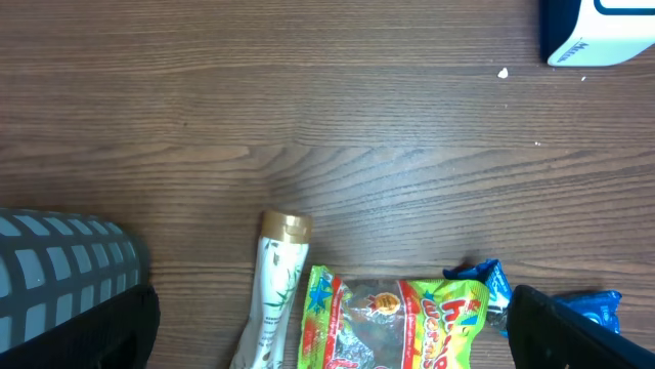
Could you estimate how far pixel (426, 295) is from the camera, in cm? 31.6 cm
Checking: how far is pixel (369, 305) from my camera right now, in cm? 30.6 cm
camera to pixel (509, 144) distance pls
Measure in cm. 35.9 cm
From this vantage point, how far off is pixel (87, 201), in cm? 34.9 cm
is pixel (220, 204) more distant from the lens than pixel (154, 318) Yes
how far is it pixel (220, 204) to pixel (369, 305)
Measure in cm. 18.3 cm
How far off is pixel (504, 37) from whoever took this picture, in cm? 36.6 cm
